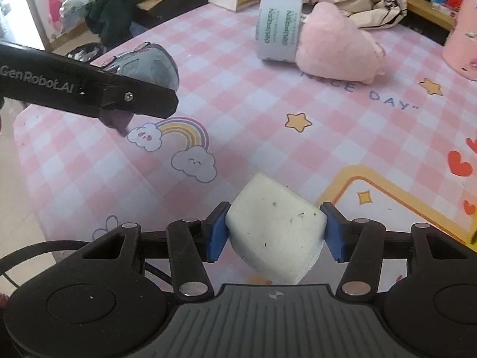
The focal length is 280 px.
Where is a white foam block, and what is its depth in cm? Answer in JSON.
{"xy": [278, 229], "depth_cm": 11.9}
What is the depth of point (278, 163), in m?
0.241
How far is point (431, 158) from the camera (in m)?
0.250
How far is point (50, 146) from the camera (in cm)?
23.9
